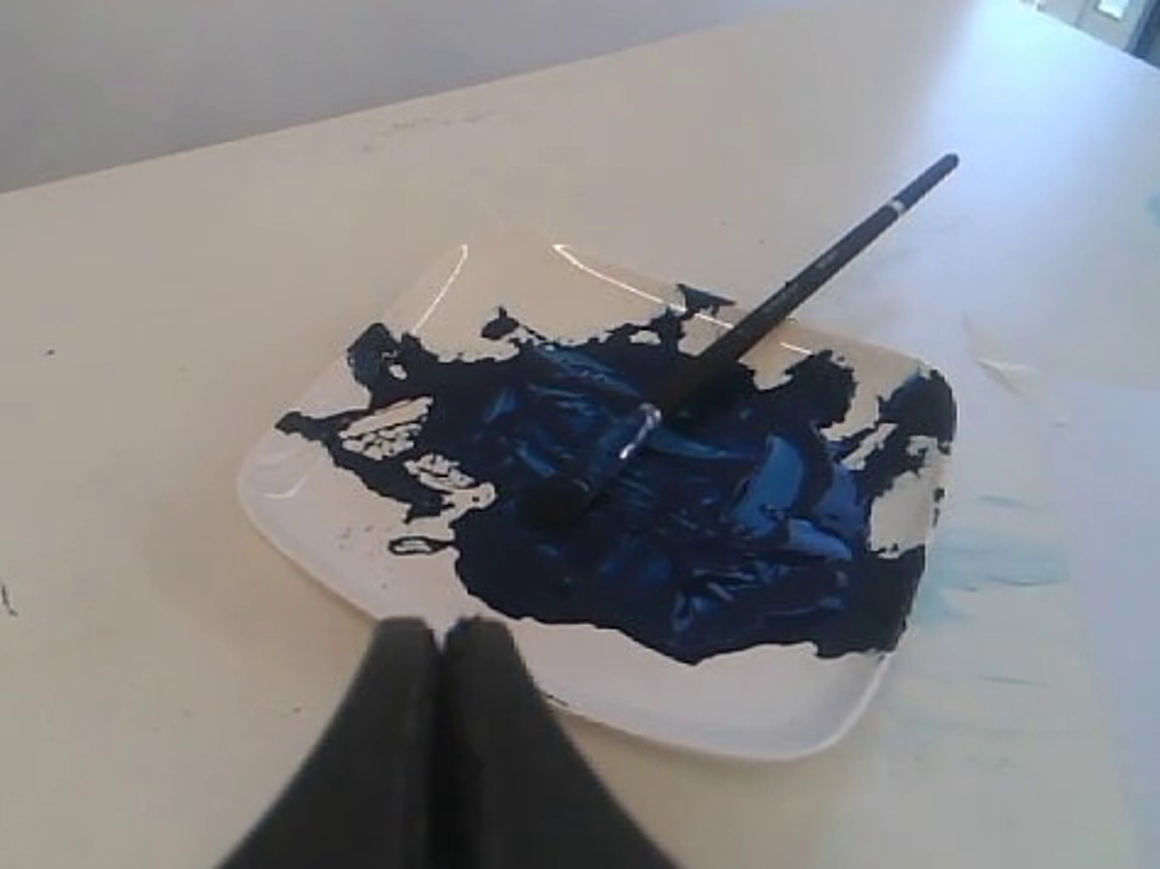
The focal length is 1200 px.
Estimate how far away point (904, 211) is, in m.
0.649
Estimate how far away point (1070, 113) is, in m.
0.757
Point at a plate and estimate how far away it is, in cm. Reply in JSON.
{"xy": [725, 713], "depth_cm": 38.8}
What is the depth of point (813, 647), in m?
0.410
